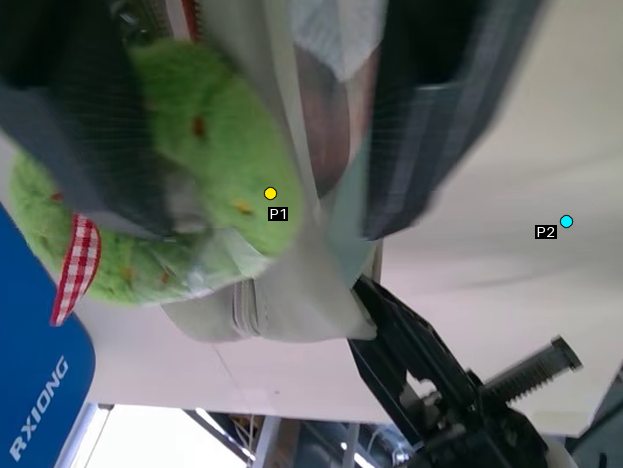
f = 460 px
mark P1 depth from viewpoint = 0.093 m
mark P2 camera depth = 0.299 m
